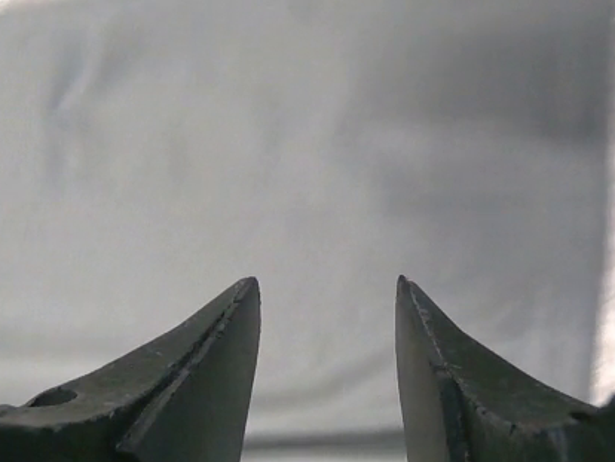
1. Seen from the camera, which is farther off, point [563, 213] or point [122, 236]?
Point [122, 236]
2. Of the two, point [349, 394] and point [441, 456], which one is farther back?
Point [349, 394]
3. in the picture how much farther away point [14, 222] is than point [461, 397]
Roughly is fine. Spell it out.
Seventeen centimetres
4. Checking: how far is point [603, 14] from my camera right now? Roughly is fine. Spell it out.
Seventeen centimetres
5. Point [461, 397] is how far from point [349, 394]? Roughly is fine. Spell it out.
Nineteen centimetres
